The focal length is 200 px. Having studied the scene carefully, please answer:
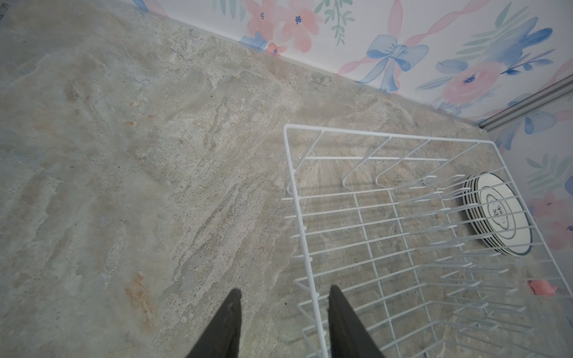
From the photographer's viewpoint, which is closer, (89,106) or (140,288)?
(140,288)

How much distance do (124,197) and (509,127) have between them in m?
1.026

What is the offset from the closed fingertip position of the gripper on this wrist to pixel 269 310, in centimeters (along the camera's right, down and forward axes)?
(-1.5, 9.8, 15.8)

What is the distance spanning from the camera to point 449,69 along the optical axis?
50.0 centimetres

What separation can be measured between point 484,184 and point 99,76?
77.4 cm

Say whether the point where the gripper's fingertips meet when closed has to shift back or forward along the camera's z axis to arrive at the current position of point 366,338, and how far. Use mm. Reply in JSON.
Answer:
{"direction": "back", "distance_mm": 29}

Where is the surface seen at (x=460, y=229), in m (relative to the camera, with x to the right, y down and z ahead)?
(0.398, 0.095, 0.446)

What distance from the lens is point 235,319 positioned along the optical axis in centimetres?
7.9

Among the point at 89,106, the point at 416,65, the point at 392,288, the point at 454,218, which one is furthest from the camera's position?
the point at 416,65

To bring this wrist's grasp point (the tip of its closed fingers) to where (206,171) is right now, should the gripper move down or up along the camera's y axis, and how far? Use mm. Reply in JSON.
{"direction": "up", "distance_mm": 67}

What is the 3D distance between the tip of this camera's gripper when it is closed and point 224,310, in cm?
2.7

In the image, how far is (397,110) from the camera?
19.81 inches

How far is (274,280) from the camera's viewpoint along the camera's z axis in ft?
0.872

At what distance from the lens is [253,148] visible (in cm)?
31.8

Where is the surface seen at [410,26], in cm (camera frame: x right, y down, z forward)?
(25.9, -29.5, 40.4)

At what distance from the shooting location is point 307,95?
40.2cm

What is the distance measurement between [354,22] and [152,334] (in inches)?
21.61

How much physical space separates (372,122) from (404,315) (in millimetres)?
350

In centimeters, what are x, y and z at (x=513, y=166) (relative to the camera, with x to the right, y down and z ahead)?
(73.3, -5.0, 63.5)

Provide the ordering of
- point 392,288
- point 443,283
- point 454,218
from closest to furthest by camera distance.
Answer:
1. point 392,288
2. point 443,283
3. point 454,218

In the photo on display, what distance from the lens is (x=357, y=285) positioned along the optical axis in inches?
12.05

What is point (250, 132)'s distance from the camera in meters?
0.326

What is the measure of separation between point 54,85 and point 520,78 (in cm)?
96.9

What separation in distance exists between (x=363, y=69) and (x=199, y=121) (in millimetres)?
405

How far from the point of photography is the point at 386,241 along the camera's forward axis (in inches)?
14.02

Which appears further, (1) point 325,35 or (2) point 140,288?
(1) point 325,35

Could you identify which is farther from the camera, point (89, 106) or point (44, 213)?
point (89, 106)
